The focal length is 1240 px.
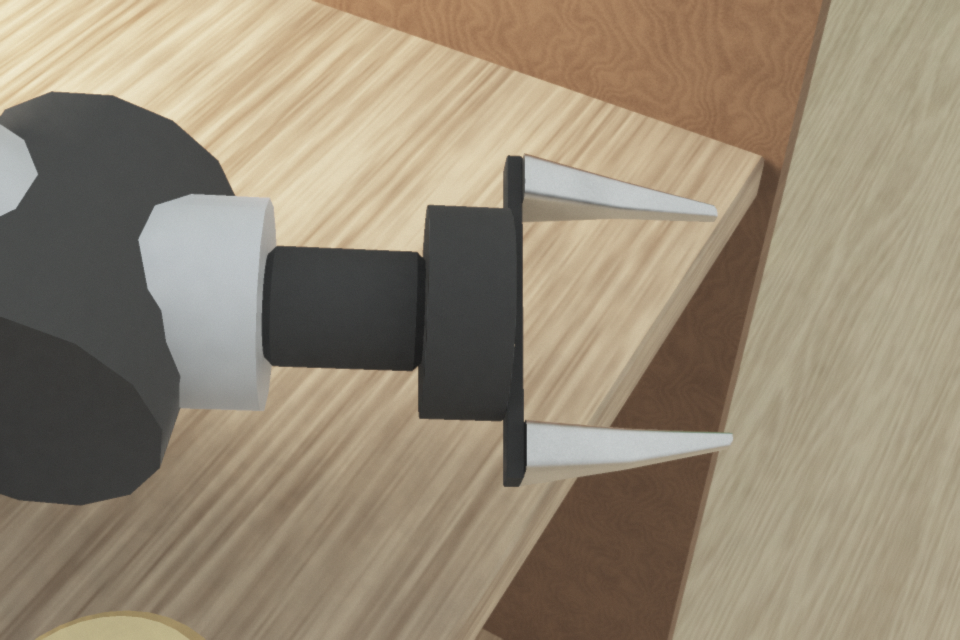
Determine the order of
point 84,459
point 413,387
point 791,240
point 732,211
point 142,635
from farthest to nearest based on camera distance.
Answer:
point 791,240 → point 732,211 → point 413,387 → point 84,459 → point 142,635

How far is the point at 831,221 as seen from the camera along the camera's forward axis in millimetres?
1620

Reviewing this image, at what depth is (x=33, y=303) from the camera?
1.218ft

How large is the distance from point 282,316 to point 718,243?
0.297 m

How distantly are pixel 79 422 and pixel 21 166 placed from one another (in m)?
0.086

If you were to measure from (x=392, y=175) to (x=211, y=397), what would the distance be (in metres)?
0.262

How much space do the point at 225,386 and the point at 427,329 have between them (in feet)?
0.232

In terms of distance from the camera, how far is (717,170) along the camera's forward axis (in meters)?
0.663

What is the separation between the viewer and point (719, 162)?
2.189ft

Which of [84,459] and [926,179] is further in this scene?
[926,179]

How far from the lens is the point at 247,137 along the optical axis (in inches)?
26.71

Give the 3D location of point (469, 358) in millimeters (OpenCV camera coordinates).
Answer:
(-3, 13, 413)

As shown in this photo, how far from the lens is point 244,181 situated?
2.145 ft

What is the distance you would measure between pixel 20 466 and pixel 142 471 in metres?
0.043

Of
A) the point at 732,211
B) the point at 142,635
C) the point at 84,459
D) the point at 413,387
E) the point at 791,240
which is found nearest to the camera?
the point at 142,635

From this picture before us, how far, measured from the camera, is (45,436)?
406mm

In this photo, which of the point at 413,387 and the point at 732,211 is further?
the point at 732,211

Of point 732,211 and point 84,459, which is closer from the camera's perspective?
point 84,459

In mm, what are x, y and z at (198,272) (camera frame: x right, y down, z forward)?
(-92, -15, 405)

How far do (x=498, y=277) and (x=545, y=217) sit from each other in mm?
66

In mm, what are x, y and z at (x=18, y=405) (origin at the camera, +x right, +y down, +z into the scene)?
(-147, 27, 395)

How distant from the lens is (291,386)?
1.834 feet

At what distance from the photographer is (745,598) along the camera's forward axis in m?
1.241
